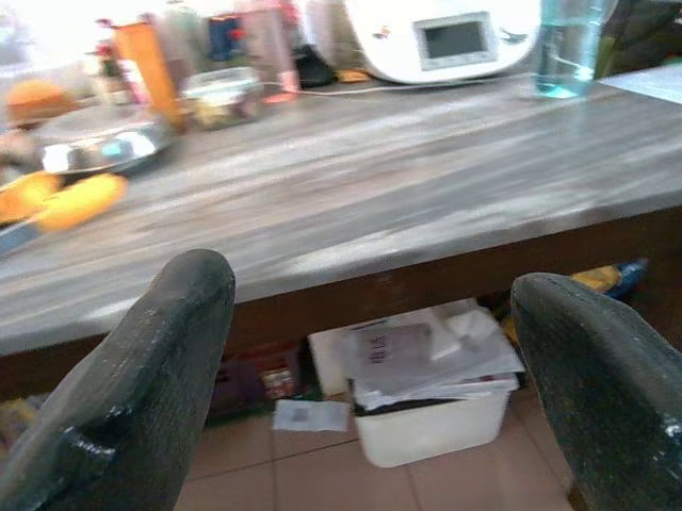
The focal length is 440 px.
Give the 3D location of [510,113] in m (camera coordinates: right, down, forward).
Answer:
(0.209, -0.177, 0.541)

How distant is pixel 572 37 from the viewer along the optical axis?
0.54 meters

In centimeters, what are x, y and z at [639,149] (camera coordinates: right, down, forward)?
(27.8, -9.9, 40.6)

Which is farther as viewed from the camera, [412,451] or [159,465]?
[412,451]

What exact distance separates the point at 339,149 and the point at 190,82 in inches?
12.70

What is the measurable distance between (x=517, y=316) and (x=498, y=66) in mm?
662

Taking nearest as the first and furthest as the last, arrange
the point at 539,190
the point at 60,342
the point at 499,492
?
the point at 60,342
the point at 539,190
the point at 499,492

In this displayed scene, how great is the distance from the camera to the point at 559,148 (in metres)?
0.43

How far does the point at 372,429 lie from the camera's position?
32.46 inches

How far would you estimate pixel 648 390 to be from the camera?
0.06 m

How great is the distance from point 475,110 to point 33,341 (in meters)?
0.53

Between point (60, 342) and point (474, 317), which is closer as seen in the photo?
point (60, 342)

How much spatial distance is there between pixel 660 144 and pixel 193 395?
0.49 m

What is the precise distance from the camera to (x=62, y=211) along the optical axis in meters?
0.41

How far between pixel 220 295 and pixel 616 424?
0.07 m

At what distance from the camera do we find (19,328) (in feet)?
0.98

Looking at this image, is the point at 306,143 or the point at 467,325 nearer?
the point at 306,143

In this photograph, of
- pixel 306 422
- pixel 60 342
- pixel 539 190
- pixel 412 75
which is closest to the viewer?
pixel 60 342

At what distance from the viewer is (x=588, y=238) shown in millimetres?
347

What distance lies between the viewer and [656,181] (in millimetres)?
353

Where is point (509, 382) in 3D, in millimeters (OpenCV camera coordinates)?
(299, 230, 780)

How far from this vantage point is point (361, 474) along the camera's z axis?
0.91 meters

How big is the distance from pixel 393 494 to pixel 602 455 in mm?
919
